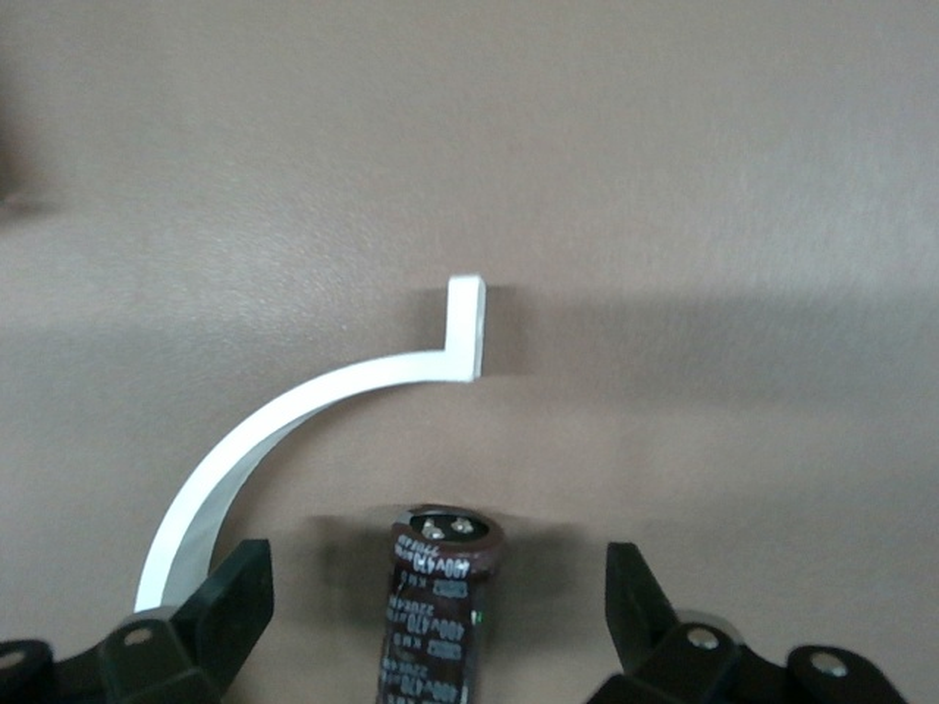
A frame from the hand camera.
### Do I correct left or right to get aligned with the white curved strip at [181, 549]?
Left.

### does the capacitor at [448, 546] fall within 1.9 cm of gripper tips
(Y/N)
N.

